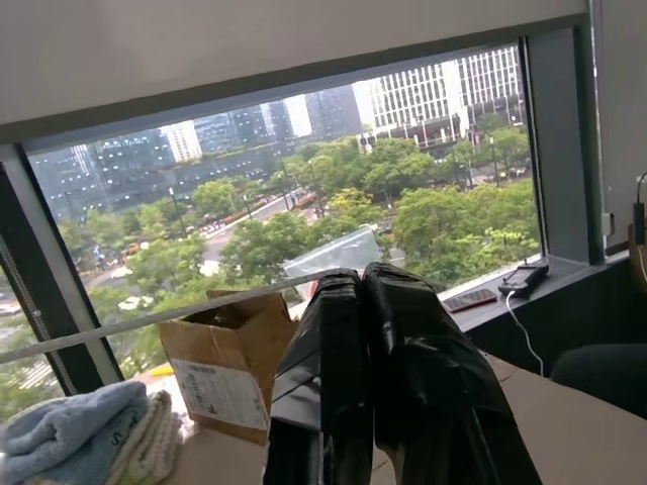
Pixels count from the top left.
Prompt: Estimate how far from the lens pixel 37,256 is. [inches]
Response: In camera coordinates, pixel 37,256 has a depth of 21.7 inches.

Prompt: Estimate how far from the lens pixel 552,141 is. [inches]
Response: In camera coordinates, pixel 552,141 has a depth of 37.7 inches.

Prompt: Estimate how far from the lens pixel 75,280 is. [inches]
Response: In camera coordinates, pixel 75,280 has a depth of 24.4 inches.

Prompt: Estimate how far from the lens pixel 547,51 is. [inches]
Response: In camera coordinates, pixel 547,51 has a depth of 34.9 inches.

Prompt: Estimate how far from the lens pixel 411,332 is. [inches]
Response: In camera coordinates, pixel 411,332 has a depth of 2.5 inches.

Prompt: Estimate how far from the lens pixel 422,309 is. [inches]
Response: In camera coordinates, pixel 422,309 has a depth of 2.7 inches.

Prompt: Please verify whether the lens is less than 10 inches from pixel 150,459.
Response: No

